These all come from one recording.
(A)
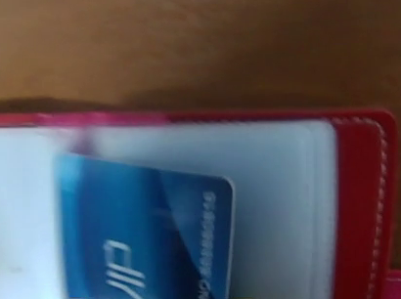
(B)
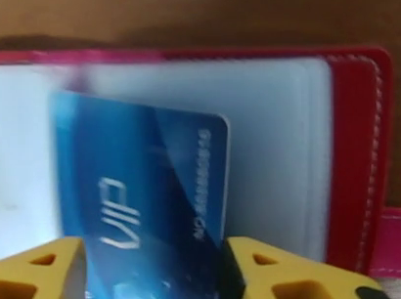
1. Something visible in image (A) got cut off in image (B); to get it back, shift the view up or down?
up
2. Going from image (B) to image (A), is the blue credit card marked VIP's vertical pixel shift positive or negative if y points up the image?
negative
